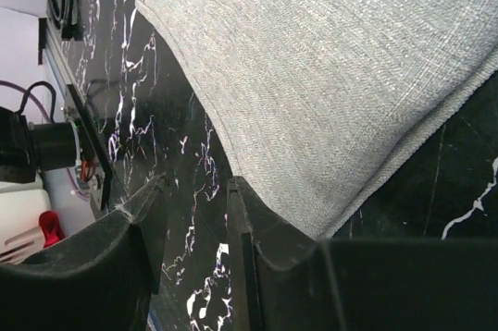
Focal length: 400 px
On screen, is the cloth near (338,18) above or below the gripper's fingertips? The cloth near (338,18) appears above the gripper's fingertips in the frame.
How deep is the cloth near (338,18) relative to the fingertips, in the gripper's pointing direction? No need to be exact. That'd be 2 in.
